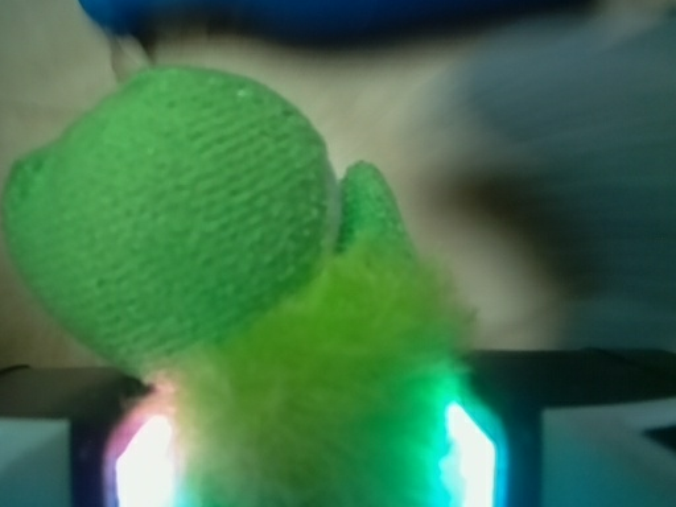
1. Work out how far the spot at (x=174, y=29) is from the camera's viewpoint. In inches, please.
It's about 4.2in away.
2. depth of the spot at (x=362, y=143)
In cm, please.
About 10.7cm from the camera.
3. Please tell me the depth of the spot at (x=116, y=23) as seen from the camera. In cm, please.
Roughly 10.1cm.
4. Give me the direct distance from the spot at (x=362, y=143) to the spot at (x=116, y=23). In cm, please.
7.0cm
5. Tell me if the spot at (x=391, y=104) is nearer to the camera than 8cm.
no
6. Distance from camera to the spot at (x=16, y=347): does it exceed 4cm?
yes
